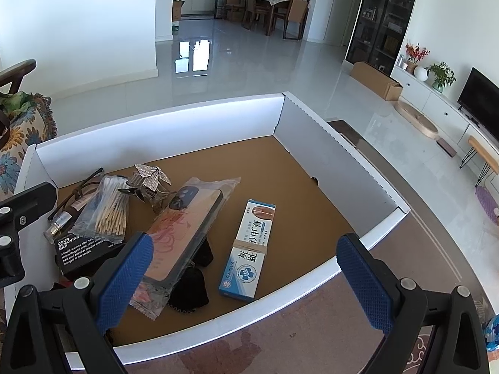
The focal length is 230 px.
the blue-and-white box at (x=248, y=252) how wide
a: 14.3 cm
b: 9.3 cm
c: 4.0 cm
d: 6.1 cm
c
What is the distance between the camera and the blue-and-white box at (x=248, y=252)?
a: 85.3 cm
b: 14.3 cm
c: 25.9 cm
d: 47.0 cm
c
